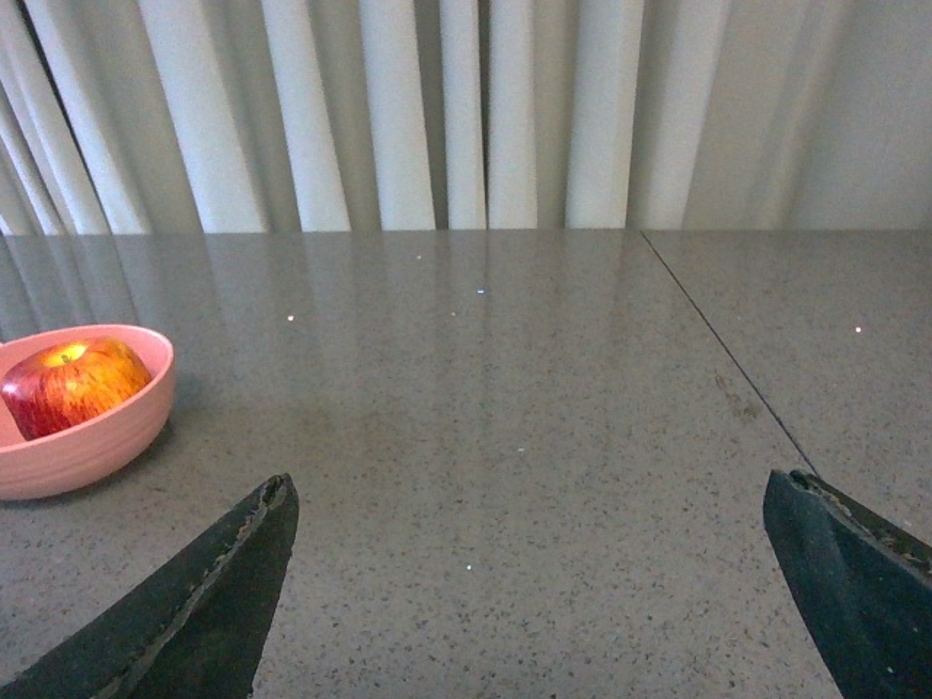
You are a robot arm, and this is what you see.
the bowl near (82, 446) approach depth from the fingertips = 15 cm.
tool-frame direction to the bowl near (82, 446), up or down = Down.
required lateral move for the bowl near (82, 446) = Left.
